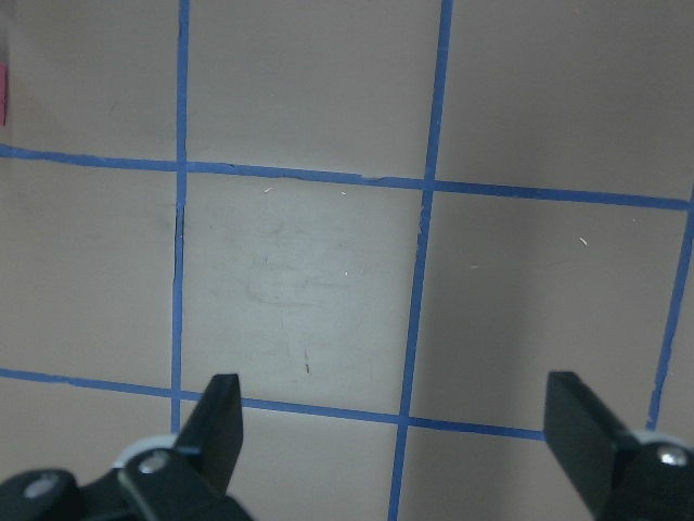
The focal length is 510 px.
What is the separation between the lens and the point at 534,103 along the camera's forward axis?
450 mm

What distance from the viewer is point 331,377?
0.509 metres

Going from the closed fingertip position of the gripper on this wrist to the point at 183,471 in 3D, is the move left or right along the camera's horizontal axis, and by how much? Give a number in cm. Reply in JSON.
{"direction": "left", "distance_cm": 4.4}

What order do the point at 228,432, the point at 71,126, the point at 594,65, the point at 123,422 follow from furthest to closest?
1. the point at 123,422
2. the point at 71,126
3. the point at 594,65
4. the point at 228,432

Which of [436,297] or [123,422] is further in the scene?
[123,422]

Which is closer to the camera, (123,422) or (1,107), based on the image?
(1,107)

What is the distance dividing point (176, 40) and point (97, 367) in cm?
33.8

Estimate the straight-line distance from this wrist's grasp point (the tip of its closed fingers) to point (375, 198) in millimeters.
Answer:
331

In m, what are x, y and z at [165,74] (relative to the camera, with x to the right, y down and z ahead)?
(-0.178, -0.172, 0.474)

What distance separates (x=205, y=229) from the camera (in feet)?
1.625

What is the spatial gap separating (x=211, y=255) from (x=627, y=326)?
403mm

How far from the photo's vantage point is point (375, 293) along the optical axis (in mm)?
491

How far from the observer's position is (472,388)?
0.499m

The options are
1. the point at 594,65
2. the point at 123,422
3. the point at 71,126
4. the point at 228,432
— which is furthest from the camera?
the point at 123,422

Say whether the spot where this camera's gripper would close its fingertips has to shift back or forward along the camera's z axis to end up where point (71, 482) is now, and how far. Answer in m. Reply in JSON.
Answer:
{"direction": "back", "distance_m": 0.064}

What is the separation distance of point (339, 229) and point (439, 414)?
209mm

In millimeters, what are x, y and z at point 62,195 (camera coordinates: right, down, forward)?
(-291, -62, 502)

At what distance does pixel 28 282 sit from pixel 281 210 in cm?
27.7

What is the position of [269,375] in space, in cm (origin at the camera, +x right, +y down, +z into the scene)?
(-8.8, 11.8, 51.5)

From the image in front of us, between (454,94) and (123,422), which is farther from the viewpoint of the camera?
(123,422)

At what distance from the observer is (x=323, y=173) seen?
1.561 ft

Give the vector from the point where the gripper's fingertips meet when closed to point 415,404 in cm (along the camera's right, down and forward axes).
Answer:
(4.8, 10.7, 34.7)

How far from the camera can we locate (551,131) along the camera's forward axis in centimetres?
45.3

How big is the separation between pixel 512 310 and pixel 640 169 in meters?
0.169

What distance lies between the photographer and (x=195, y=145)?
1.582 feet

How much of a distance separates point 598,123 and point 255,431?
44.4 centimetres

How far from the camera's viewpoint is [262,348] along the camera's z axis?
51.1 centimetres
